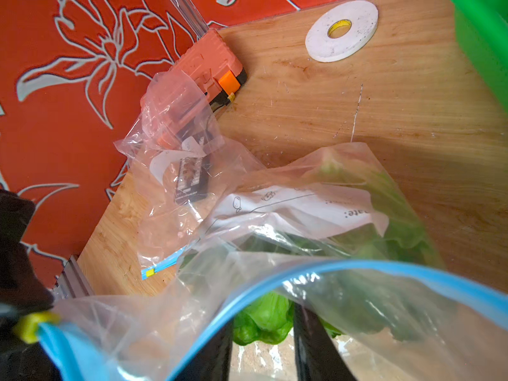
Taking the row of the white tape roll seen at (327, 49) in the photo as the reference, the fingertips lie below it.
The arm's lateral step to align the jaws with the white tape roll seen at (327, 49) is 107 mm to the right.
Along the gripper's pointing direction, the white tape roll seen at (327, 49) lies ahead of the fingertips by 378 mm.
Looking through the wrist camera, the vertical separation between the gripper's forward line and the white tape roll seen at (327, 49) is 120 mm up.
